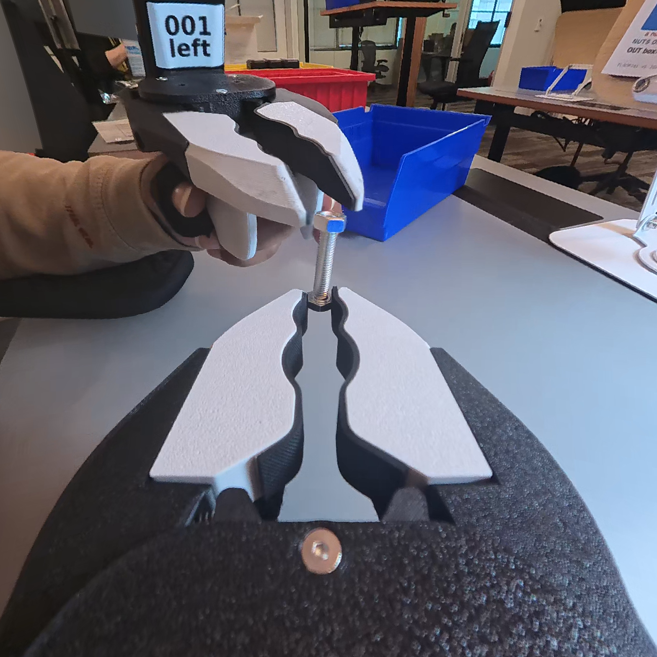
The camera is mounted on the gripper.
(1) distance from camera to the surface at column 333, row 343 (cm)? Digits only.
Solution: 27.7
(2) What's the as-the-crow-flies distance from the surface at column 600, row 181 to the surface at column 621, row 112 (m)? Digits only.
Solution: 1.228
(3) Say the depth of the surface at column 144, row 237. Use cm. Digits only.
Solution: 27.0
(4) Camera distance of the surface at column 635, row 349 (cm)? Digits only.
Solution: 27.5
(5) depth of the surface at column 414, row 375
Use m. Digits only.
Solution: 0.088
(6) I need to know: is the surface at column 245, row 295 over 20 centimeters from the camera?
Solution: yes
